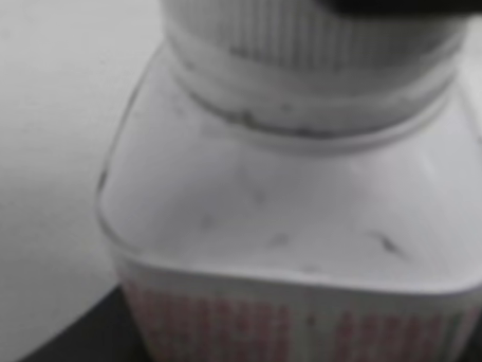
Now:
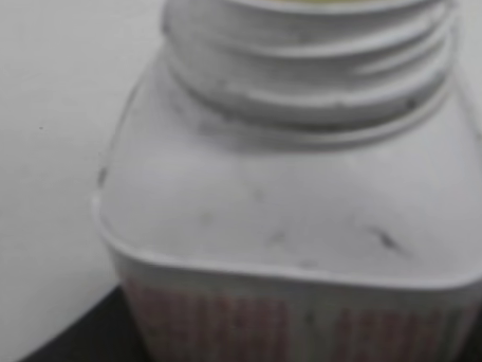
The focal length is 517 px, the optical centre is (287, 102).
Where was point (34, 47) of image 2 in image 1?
[24, 51]
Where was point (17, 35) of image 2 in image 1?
[7, 39]
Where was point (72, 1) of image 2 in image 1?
[63, 5]
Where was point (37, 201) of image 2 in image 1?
[24, 206]
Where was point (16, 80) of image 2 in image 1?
[5, 84]
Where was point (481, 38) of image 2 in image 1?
[473, 45]
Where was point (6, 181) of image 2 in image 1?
out of view
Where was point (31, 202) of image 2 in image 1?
[18, 207]
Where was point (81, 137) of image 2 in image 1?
[70, 141]
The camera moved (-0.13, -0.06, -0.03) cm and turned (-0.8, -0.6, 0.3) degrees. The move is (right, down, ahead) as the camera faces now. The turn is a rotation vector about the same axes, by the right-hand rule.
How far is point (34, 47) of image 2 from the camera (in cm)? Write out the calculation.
Match in image 1: (24, 51)
Lens distortion: small
Corrected for the turn = (24, 51) rotated by (0.8, 0.6, -0.3) degrees = (30, 45)
Parallax in x = 30 − 34 = -4 px, too small to triangulate
Estimated depth ≈ 19.2 cm
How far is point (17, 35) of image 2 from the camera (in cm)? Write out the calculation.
Match in image 1: (7, 39)
Lens distortion: small
Corrected for the turn = (7, 39) rotated by (0.8, 0.6, -0.3) degrees = (13, 33)
Parallax in x = 13 − 17 = -4 px, too small to triangulate
Estimated depth ≈ 19.5 cm
